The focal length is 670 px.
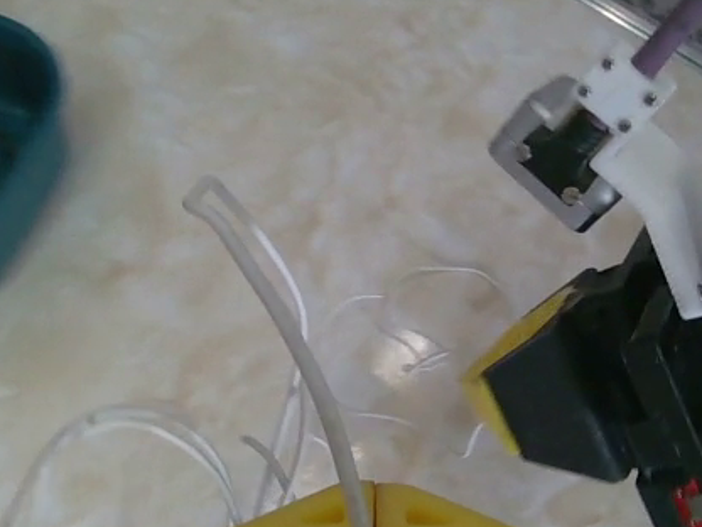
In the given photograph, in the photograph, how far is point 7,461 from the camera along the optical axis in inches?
12.88

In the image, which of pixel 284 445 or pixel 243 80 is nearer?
pixel 284 445

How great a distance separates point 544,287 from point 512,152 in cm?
23.3

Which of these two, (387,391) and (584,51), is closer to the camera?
(387,391)

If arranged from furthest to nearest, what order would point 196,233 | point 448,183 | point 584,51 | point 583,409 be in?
point 584,51
point 448,183
point 196,233
point 583,409

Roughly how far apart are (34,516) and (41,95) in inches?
8.79

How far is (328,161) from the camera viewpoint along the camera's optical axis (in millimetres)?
424

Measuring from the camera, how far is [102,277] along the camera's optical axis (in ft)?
1.221

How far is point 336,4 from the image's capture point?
18.87 inches

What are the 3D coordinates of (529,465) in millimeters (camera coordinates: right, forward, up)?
(99, 363, -112)

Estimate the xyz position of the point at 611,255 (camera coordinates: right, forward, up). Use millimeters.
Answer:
(170, 427, 5)

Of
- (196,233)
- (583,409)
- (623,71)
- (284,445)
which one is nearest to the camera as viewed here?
(623,71)

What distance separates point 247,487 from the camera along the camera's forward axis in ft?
1.109

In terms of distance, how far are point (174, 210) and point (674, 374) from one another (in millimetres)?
301

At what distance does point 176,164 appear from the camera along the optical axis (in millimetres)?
408

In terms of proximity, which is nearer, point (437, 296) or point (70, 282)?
point (70, 282)

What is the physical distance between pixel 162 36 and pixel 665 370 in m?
0.390

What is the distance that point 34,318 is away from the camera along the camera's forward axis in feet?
1.173

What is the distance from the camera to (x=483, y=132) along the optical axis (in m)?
0.452

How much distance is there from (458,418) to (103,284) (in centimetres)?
21.0

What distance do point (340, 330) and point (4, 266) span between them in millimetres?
183

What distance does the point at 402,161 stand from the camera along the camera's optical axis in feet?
1.420

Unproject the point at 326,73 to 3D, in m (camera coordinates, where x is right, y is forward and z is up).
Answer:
(-0.016, 0.453, 0.129)
